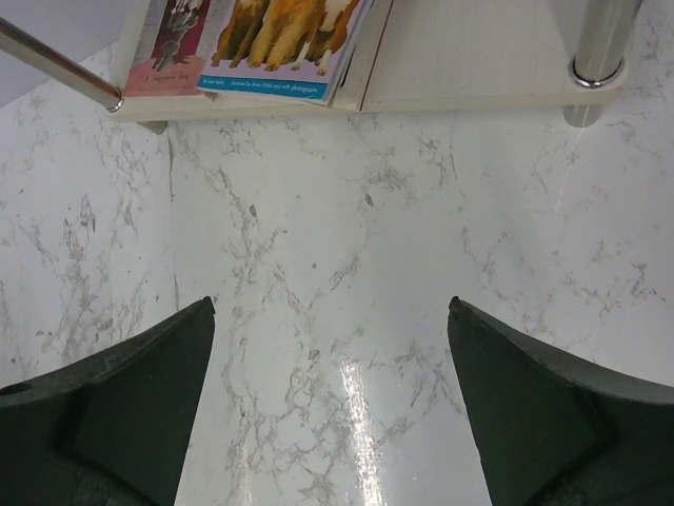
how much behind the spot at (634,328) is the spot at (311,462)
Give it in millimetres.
Roughly 78 millimetres
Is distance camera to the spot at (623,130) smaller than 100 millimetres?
No
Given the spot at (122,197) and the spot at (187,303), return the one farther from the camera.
The spot at (122,197)
